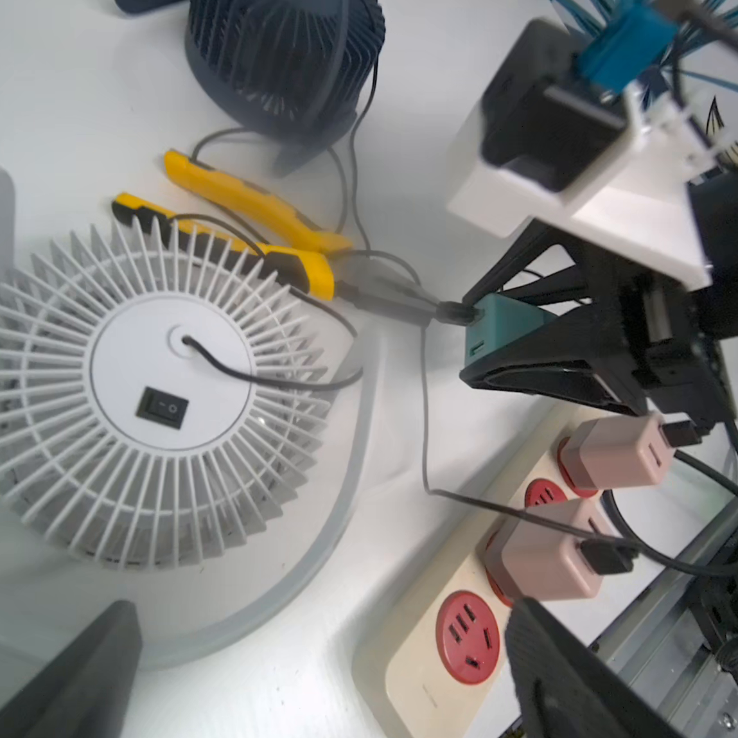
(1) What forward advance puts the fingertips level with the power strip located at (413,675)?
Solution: Still 51 mm.
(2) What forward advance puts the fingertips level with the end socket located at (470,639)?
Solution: Still 66 mm.
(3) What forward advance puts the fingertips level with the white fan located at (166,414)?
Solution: Still 62 mm.
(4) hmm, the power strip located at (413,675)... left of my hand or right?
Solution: My answer: right.
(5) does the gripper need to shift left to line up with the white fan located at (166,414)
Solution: yes
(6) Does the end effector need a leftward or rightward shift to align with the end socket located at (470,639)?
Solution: Right, no doubt.
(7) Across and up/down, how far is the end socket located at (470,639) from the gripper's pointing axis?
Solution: The gripper should go 71 mm right and 110 mm down.
